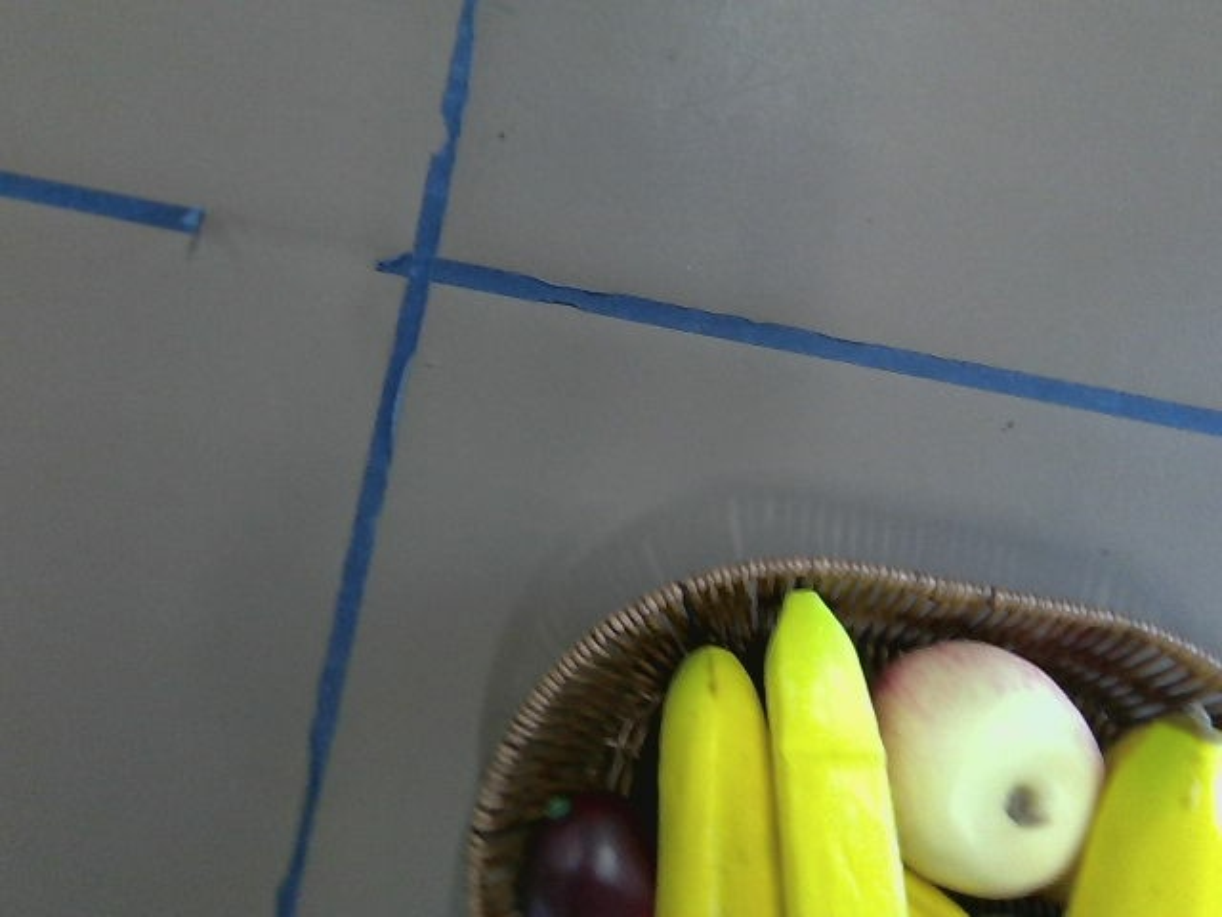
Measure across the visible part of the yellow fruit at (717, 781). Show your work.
Real size ~ 3.9 cm
Opposite edges: (659, 781), (772, 781)
Size in the image = 772 - 659 = 113 px
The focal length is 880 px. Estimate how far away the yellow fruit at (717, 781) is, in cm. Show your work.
Distance = focal length * real size / size in the image = 880 * 3.9 / 113 = 30.4 cm
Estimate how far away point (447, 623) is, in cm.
35.2
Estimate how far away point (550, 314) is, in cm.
35.1
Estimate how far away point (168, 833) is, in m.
0.352
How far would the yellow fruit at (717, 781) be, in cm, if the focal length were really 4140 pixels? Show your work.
Distance = focal length * real size / size in the image = 4140 * 3.9 / 113 = 142.9 cm
